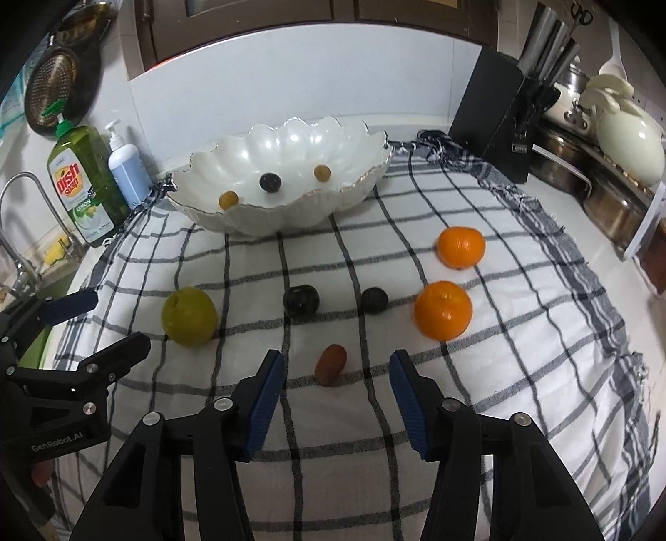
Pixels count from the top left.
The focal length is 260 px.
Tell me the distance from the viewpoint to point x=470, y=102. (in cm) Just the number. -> 31.3
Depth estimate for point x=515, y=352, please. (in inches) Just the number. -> 6.6
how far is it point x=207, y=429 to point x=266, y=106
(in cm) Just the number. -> 45.5
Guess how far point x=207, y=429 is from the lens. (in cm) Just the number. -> 6.1
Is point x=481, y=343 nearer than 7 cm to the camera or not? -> no
